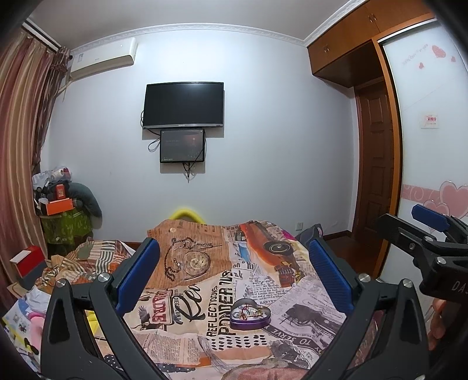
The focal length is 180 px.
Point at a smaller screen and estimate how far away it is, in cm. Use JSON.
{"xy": [182, 146], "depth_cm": 146.5}
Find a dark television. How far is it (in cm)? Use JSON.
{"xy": [183, 105], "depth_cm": 141.9}
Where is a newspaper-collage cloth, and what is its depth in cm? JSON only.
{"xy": [210, 295], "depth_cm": 47.4}
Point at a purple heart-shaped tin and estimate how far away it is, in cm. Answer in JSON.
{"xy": [249, 314], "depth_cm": 35.7}
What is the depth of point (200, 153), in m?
1.509
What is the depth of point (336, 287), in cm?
7.5
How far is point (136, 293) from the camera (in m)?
0.076
